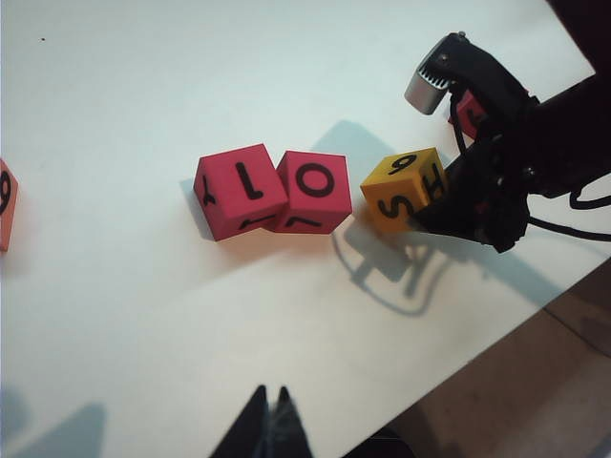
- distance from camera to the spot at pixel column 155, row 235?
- 33.0cm
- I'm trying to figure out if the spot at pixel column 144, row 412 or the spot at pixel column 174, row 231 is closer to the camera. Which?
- The spot at pixel column 144, row 412
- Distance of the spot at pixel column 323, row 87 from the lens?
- 43.4cm
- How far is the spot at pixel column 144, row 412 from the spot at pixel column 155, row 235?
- 12.4cm
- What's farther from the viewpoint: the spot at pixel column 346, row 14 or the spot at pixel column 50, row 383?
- The spot at pixel column 346, row 14
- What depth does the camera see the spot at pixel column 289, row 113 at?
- 41.0cm
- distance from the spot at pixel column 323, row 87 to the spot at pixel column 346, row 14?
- 10.8cm
